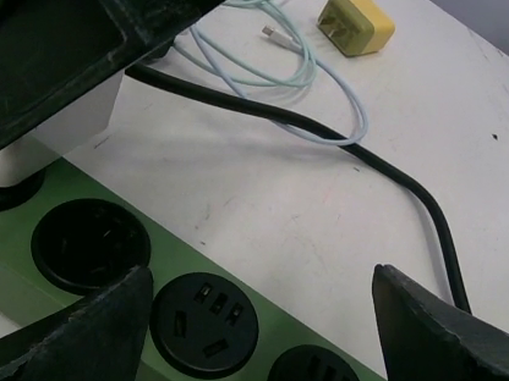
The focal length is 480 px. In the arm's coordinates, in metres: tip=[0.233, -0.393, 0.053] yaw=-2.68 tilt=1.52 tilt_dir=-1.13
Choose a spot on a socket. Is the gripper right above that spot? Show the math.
Socket: at (203, 326)
Spot straight below the gripper: (240, 304)
Error right in the picture ≈ -0.012 m
Error up in the picture ≈ -0.011 m
Picture right, in the arm's axes = (cos(yaw), sin(yaw)) = (cos(-2.68), sin(-2.68)) = (-0.895, -0.445)
Picture up, in the arm's axes = (-sin(yaw), cos(yaw)) = (0.445, -0.895)
Move = error right * picture right + error up * picture up = -0.012 * (-0.895, -0.445) + (-0.011) * (0.445, -0.895) = (0.006, 0.015) m
Target = tip + move = (0.233, -0.393) + (0.006, 0.015) = (0.239, -0.378) m
Distance to move = sqrt(0.006^2 + 0.015^2) = 0.016 m
Lined up (within 0.02 m)? 0.016 < 0.02, so yes
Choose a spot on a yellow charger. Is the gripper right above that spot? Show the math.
Yellow charger: at (352, 21)
Spot straight below the gripper: (240, 304)
Error right in the picture ≈ 0.072 m
Error up in the picture ≈ 0.240 m
Picture right, in the arm's axes = (cos(yaw), sin(yaw)) = (cos(-2.68), sin(-2.68)) = (-0.895, -0.445)
Picture up, in the arm's axes = (-sin(yaw), cos(yaw)) = (0.445, -0.895)
Move = error right * picture right + error up * picture up = 0.072 * (-0.895, -0.445) + 0.240 * (0.445, -0.895) = (0.042, -0.247) m
Target = tip + move = (0.233, -0.393) + (0.042, -0.247) = (0.275, -0.640) m
Distance to move = sqrt(0.042^2 + (-0.247)^2) = 0.251 m
Lined up (within 0.02 m)? 0.251 >= 0.02, so no
